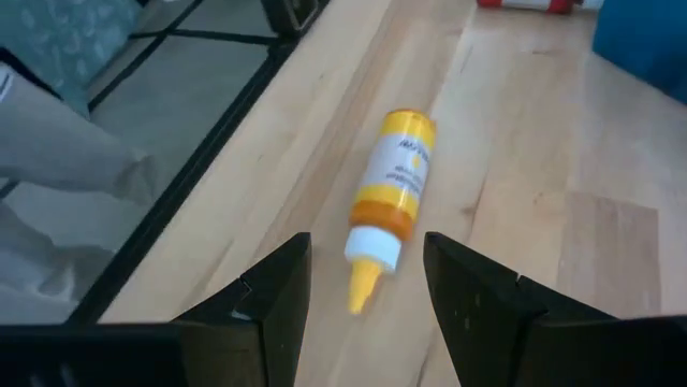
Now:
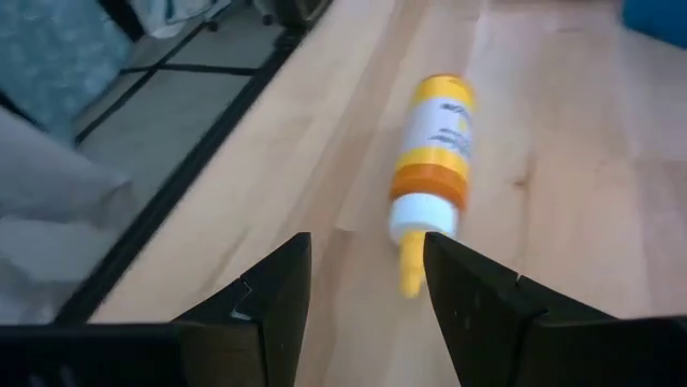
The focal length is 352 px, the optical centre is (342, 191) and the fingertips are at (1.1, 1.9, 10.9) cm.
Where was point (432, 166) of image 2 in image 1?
[383, 203]
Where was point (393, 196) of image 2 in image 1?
[352, 225]
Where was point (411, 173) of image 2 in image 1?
[366, 209]
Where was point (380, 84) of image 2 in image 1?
[360, 101]
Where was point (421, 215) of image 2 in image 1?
[370, 248]
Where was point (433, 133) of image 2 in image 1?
[389, 171]
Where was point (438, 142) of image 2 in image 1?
[392, 180]
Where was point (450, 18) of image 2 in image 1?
[434, 32]
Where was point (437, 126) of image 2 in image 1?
[394, 164]
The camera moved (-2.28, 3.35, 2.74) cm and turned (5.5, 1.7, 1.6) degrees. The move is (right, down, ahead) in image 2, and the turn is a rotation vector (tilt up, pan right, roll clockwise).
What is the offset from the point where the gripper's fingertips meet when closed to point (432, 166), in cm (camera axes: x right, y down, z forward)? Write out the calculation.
Same point in image 1: (383, 203)
Lens distortion: small
Corrected for the turn = (383, 203) rotated by (-5.5, -1.7, -1.6) degrees = (374, 236)
Disparity in y = 236 - 166 = 70 px
Pixels from centre = 236 - 191 = 45 px
Depth = (focal length * move down - pixels from centre * move ahead) / disparity = (352 * 3.35 - 45 * 2.74) / 70 = (1179.2 - 123.3) / 70 = 1055.9 / 70 = 15.1 cm
Right of the camera = (x - centre x) * depth / focal length = (432 - 342) * 15.1 / 352 = 3.9 cm
Down from the camera = (y - centre y) * depth / focal length = (166 - 191) * 15.1 / 352 = -1.1 cm
From the fingertips = (right, down, depth) - fingertips = (3.9, -1.1, 15.1) - (1.1, 1.9, 10.9) = (2.8, -3.0, 4.2) cm
Would the fingertips close on that exact spot? no
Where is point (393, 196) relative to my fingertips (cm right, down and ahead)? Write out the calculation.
Same point in image 1: (352, 225)
Lens distortion: small
Corrected for the turn = (352, 225) rotated by (-5.5, -1.7, -1.6) degrees = (343, 259)
Disparity in y = 259 - 196 = 63 px
Pixels from centre = 259 - 191 = 68 px
Depth = (focal length * move down - pixels from centre * move ahead) / disparity = (352 * 3.35 - 68 * 2.74) / 63 = (1179.2 - 186.32) / 63 = 992.88 / 63 = 15.8 cm
Right of the camera = (x - centre x) * depth / focal length = (393 - 342) * 15.8 / 352 = 2.3 cm
Down from the camera = (y - centre y) * depth / focal length = (196 - 191) * 15.8 / 352 = 0.2 cm
From the fingertips = (right, down, depth) - fingertips = (2.3, 0.2, 15.8) - (1.1, 1.9, 10.9) = (1.2, -1.7, 4.9) cm
Would the fingertips close on that exact spot? no
